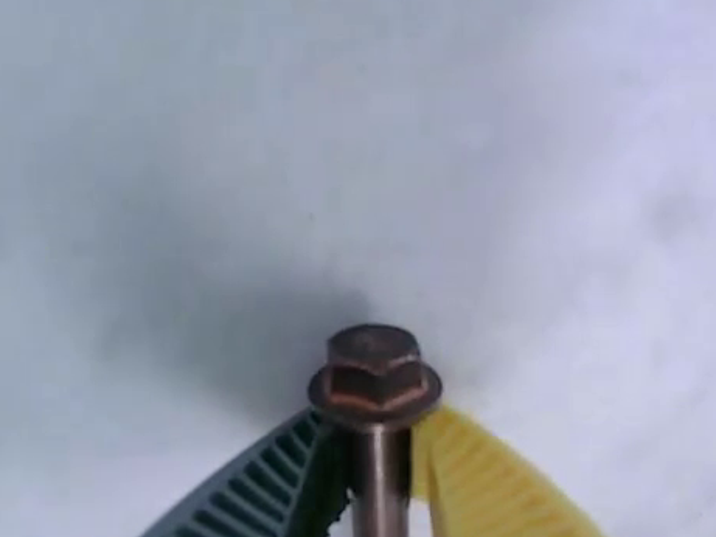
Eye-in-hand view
Q: How far is the bolt at 375,377 from me, looking through this camera, in centimetres?
A: About 10.9 cm.
Q: is the spot at 676,197 closer than 6 cm to the camera
A: no
Q: what is distance of the spot at 278,264 to the camera
I need it in centimetres.
A: About 12.3 cm.
Q: Would you say the spot at 236,329 sits under 30 cm away from the camera?
A: yes
Q: What's the camera depth reading for the spot at 668,2, in centimetres?
A: The depth is 12.2 cm.
Q: What's the depth of the spot at 86,500 in this frame, in centimetres?
A: Around 12.7 cm.
Q: From the camera, how far is the spot at 86,62, in centimetres?
A: Roughly 11.2 cm from the viewpoint.
Q: Let me check the distance from the bolt at 375,377 to the spot at 278,264. I need it in centimetres.
A: Straight line: 2.8 cm.
